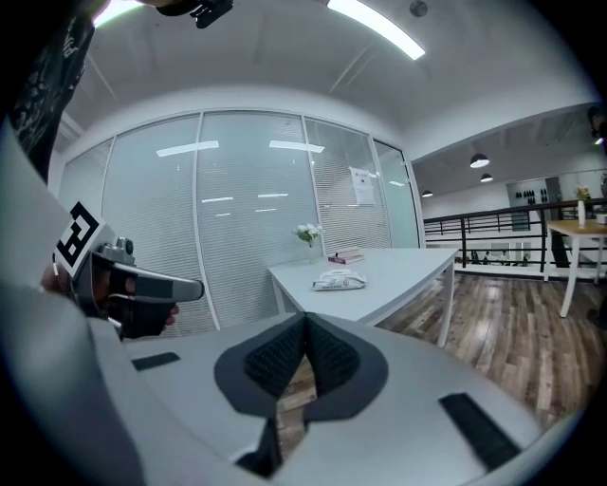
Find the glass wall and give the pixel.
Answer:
(248, 219)

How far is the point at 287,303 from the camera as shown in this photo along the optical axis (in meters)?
1.24

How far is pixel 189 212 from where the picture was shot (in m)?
1.00

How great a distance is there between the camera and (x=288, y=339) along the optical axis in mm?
78

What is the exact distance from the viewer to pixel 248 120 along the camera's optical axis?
118.2 cm

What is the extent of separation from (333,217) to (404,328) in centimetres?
134.8

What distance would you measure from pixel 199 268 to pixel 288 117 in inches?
72.85

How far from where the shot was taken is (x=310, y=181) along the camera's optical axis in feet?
4.66

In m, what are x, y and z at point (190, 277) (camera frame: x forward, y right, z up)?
(0.994, -0.974, -0.285)

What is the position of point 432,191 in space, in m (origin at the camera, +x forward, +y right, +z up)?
(2.780, 3.181, 1.318)

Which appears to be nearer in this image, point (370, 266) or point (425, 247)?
point (370, 266)

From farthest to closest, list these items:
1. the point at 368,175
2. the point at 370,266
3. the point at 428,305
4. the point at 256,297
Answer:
the point at 368,175
the point at 428,305
the point at 256,297
the point at 370,266

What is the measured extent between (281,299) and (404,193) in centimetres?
262.1

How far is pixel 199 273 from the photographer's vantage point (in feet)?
3.37

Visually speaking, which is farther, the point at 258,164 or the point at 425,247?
the point at 425,247

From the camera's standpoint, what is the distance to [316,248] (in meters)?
1.42

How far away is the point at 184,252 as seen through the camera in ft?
3.22

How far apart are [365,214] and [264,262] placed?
1.33 metres
